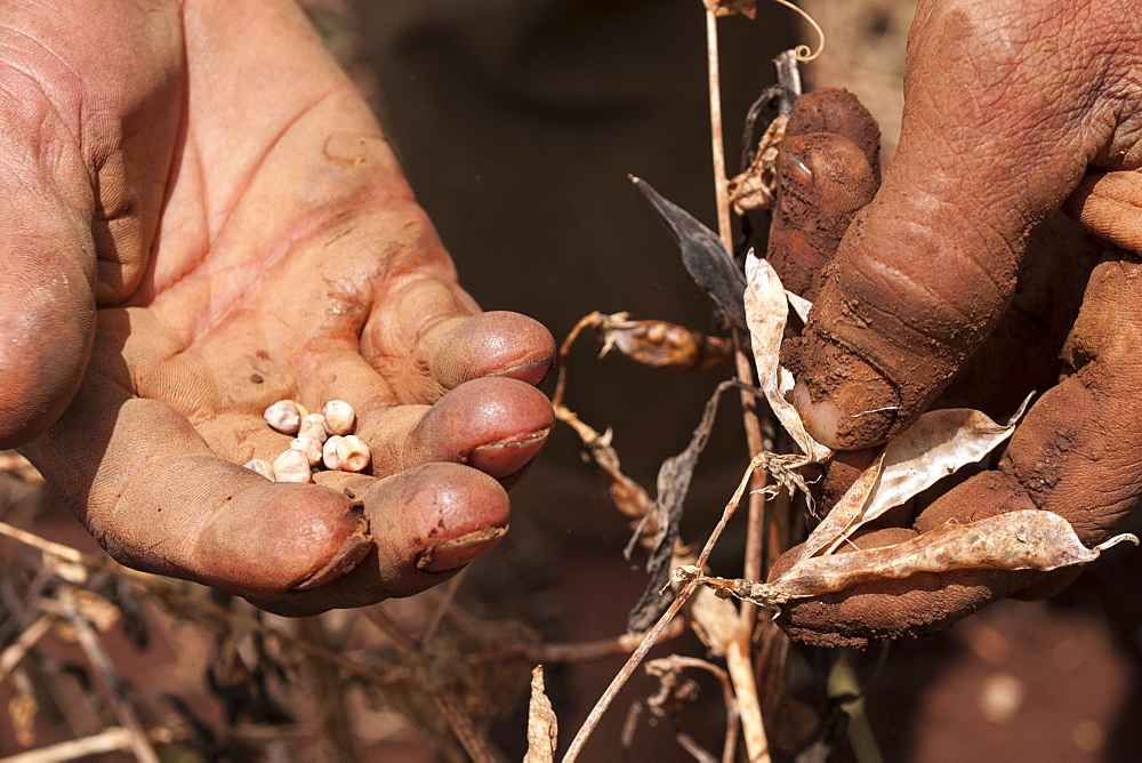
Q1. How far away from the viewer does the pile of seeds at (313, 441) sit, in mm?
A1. 256 mm

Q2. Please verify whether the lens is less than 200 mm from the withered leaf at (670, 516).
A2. no

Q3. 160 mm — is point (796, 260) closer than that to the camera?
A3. no

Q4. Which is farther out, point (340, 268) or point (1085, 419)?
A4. point (340, 268)

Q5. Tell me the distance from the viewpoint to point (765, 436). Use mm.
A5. 278 mm

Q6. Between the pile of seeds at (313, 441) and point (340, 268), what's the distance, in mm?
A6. 50 mm

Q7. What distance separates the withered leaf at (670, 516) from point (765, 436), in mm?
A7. 26 mm

